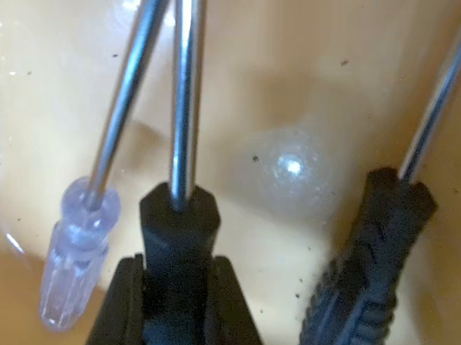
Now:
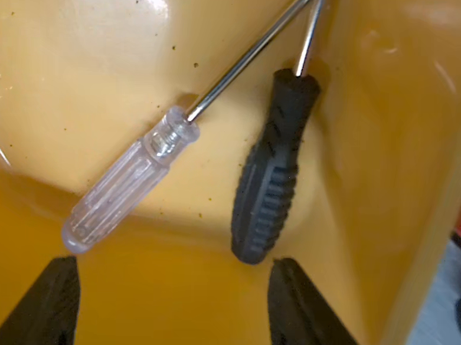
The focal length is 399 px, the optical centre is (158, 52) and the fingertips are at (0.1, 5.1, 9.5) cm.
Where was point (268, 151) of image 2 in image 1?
[358, 278]
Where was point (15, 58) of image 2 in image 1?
[31, 119]
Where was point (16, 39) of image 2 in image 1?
[34, 95]
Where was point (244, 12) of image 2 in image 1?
[330, 84]
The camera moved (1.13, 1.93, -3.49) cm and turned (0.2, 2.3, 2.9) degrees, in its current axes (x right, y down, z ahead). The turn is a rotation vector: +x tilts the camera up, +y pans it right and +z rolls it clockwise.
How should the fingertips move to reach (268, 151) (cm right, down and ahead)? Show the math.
Same point in image 1: (358, 278)
Lens distortion: small
With the camera's turn undone = (358, 278) rotated by (-0.2, -2.3, -2.9) degrees = (350, 266)
Shift in y = 266 − 151 = 115 px
Pixels from centre = 266 − 52 = 214 px
Depth = (focal length × move down − pixels from centre × move ahead) / shift = (399 × 1.93 − 214 × (-3.49)) / 115 = (770.07 − (-746.86)) / 115 = 1516.93 / 115 = 13.2 cm
Right of the camera ≈ 3.6 cm
Down from the camera ≈ 3.1 cm
Offset = (right, down, depth) − fingertips = (3.6, 3.1, 13.2) − (0.1, 5.1, 9.5) = (3.5, -2.0, 3.7) cm
Between the fingers? no
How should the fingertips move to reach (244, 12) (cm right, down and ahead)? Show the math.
Same point in image 1: (330, 84)
Lens distortion: small
With the camera's turn undone = (330, 84) rotated by (-0.2, -2.3, -2.9) degrees = (313, 77)
Shift in x = 313 − 244 = 69 px
Pixels from centre = 313 − 158 = 155 px
Depth = (focal length × move right − pixels from centre × move ahead) / shift = (399 × 1.13 − 155 × (-3.49)) / 69 = (450.87 − (-540.95)) / 69 = 991.82 / 69 = 14.4 cm
Right of the camera = (x − centre x) × depth / focal length = (244 − 158) × 14.4 / 399 = 3.1 cm
Down from the camera = (y − centre y) × depth / focal length = (12 − 52) × 14.4 / 399 = -1.4 cm
Offset = (right, down, depth) − fingertips = (3.1, -1.4, 14.4) − (0.1, 5.1, 9.5) = (3.0, -6.5, 4.9) cm
Between the fingers? no
